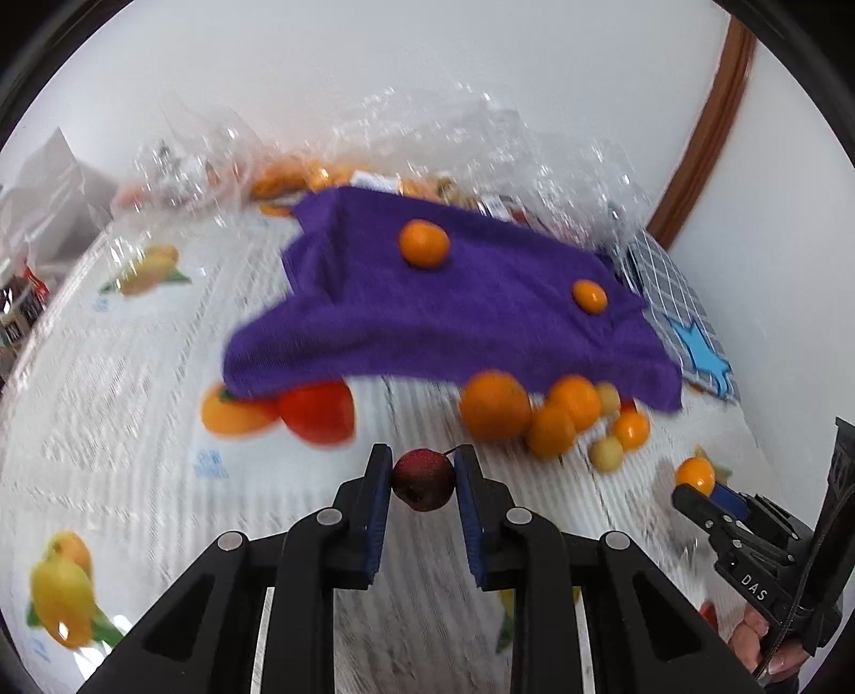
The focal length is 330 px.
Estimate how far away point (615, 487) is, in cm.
18.9
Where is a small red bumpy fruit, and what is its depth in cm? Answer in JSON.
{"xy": [422, 475], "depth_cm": 10.8}
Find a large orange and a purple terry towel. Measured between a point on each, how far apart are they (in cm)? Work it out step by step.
Large orange: pixel (494, 401), depth ≈ 17.1 cm
Purple terry towel: pixel (360, 312), depth ≈ 17.2 cm
Gap in the image plane ≈ 8.5 cm
Depth gap = 17.2 - 17.1 = 0.1 cm
Straight-line distance = √(gap in the image plane² + depth gap²) = √(8.5² + 0.1²) = 8.5 cm
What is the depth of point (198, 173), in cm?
21.8
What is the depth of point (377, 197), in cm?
29.9
